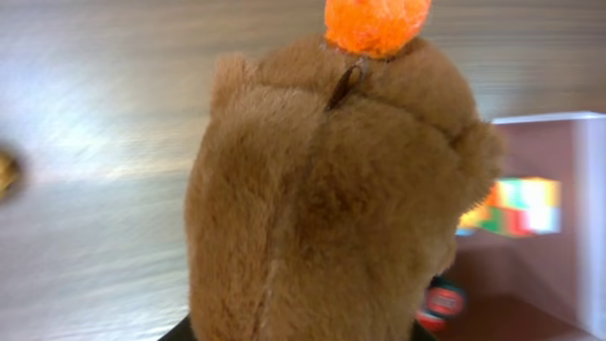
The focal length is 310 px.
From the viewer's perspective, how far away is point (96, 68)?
0.250m

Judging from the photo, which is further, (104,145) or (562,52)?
(562,52)

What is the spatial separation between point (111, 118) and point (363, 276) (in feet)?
0.876

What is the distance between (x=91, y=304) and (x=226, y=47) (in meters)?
0.250

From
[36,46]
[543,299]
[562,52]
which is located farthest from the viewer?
[562,52]

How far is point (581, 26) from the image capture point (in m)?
0.337

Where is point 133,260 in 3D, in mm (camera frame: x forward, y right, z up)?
(266, -148, -77)

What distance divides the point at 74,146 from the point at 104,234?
0.077 metres

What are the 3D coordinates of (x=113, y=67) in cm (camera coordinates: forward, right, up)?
(25.2, -15.9, 8.6)

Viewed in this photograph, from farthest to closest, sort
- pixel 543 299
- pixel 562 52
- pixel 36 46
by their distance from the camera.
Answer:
pixel 562 52, pixel 543 299, pixel 36 46

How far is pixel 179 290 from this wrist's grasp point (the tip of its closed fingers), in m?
0.224

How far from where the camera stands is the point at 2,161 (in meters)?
0.237

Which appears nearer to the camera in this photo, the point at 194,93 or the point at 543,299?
the point at 194,93

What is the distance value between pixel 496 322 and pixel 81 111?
0.407 m

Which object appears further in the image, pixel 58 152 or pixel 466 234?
pixel 466 234

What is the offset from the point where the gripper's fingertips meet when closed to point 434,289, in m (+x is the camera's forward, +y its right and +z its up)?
(0.155, 0.107, -0.063)

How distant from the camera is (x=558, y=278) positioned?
0.281m

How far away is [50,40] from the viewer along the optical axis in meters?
0.243

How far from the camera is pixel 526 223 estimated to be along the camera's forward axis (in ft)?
0.904

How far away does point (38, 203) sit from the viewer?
24.8cm

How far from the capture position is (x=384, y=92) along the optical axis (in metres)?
0.071

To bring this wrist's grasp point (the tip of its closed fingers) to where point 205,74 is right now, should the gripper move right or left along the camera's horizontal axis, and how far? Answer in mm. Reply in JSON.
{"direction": "left", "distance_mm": 85}

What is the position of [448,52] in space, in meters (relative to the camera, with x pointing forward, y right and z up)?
(0.309, 0.146, 0.120)

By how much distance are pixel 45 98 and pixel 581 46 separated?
531 mm

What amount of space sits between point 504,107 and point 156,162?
0.351 m

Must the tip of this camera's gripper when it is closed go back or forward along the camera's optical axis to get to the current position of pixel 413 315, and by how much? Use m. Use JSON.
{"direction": "back", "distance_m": 0.031}

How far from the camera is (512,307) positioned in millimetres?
298
